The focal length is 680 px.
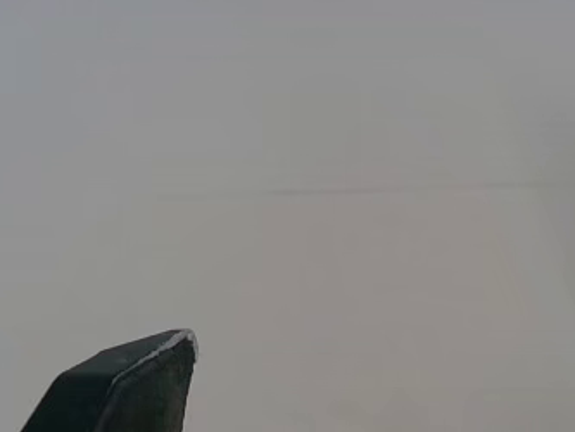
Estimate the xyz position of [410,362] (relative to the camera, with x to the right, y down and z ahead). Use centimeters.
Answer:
(3.6, 4.4, 19.9)

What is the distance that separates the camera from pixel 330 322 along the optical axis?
0.220 metres

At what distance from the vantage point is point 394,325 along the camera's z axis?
21.5 cm

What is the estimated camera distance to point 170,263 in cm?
26.1

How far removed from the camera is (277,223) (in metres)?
0.278

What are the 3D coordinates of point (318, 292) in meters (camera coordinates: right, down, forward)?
(0.011, 0.027, 0.236)

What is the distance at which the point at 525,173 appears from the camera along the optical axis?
0.294m

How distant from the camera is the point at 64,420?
0.228ft

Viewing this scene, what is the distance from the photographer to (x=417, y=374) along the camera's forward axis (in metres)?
0.194

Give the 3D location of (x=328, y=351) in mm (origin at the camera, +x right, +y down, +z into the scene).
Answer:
(13, 42, 207)

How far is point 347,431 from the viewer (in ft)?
0.588

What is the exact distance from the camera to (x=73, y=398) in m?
0.073
